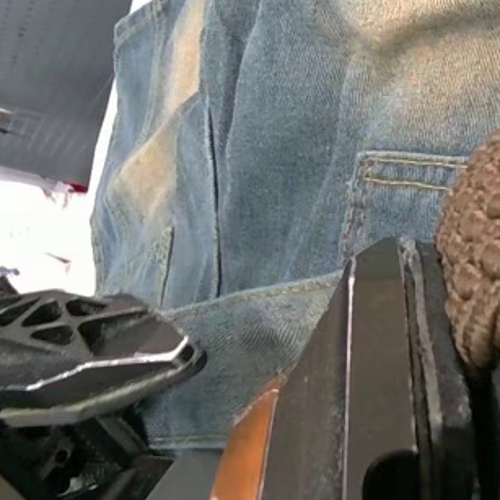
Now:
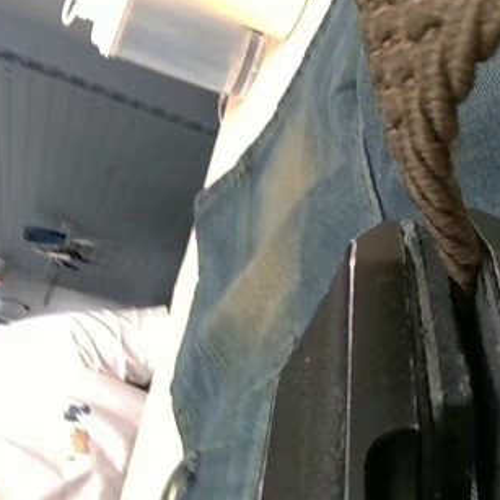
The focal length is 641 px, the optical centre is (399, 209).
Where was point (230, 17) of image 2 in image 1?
out of view
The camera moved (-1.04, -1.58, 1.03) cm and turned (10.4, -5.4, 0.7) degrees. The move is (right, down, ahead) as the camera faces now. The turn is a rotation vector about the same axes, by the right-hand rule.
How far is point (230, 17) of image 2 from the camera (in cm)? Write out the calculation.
Same point in image 1: out of view, so can't triangulate
Depth ≈ 52.5 cm
